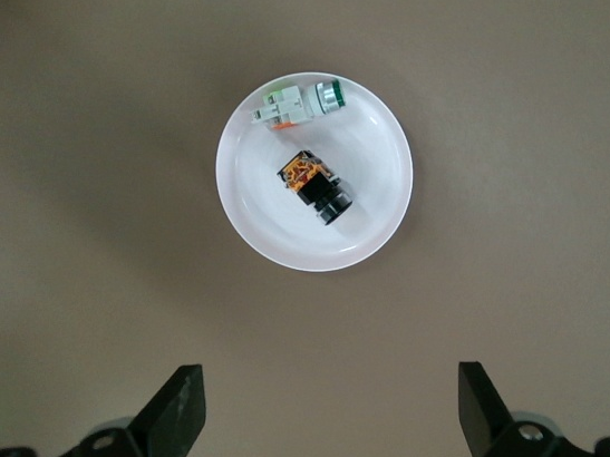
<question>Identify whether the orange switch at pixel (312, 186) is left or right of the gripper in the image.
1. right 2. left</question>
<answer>2</answer>
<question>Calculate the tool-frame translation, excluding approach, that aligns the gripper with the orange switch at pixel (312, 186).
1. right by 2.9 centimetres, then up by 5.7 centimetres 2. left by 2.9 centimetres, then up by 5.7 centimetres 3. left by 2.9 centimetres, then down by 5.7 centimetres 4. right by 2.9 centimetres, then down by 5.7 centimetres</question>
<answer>2</answer>
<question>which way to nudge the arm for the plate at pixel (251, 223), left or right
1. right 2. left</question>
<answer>2</answer>
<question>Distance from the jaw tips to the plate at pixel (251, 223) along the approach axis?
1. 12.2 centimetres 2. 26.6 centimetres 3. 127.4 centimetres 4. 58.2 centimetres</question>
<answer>2</answer>
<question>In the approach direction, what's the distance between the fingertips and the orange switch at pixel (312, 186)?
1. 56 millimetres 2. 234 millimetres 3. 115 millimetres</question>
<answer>2</answer>
